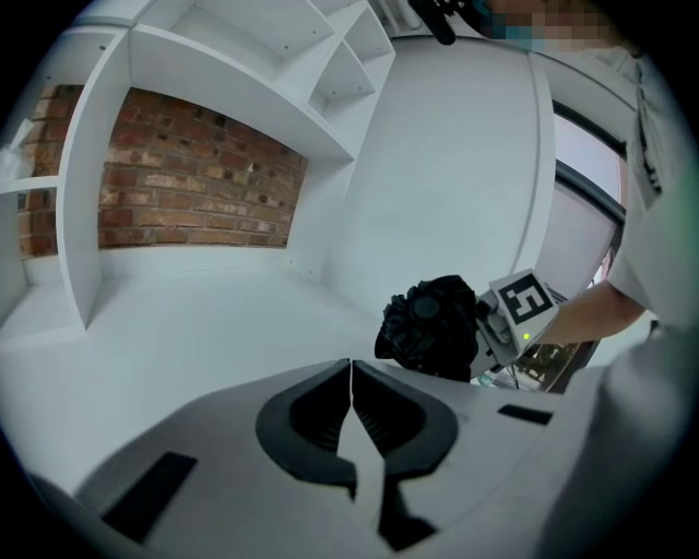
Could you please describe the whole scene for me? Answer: A wide, fisheye view shows white shelving with open compartments and a brick-patterned backing. On the right, a person's arm reaches in with a device bearing a black-and-white square marker, next to a bundled black object. A pair of black gripper jaws is in the foreground, and there is a window at the far right.
Which one is more in the foreground, the point at (x=200, y=313) or the point at (x=238, y=379)? Answer: point at (x=238, y=379)
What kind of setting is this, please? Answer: Indoors, by white shelving
The point at (x=394, y=130) and the point at (x=427, y=324): which of them is farther from the lens? Answer: point at (x=394, y=130)
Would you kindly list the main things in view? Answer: White shelves, brick-patterned backing, black bundled object, marker device, person's arm, gripper jaws, window
What is the Euclidean distance between the point at (x=427, y=324) and the point at (x=200, y=313) (centimetres)? Digits only. Answer: 43.0
